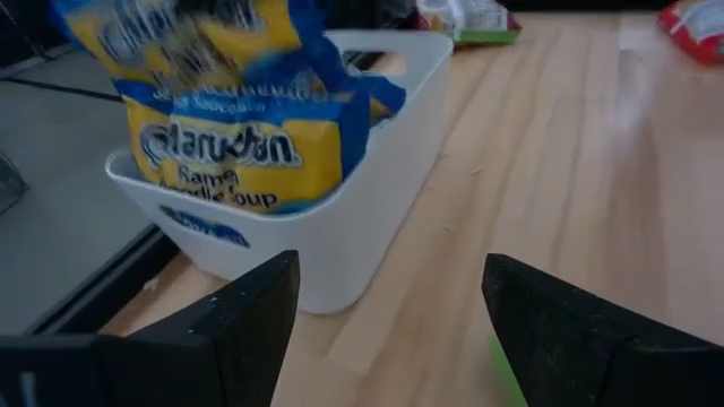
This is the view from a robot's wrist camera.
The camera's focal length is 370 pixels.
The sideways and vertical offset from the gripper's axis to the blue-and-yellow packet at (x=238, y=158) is 6.2cm left and 2.3cm up.
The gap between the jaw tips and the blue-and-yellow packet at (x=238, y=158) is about 8.3cm.
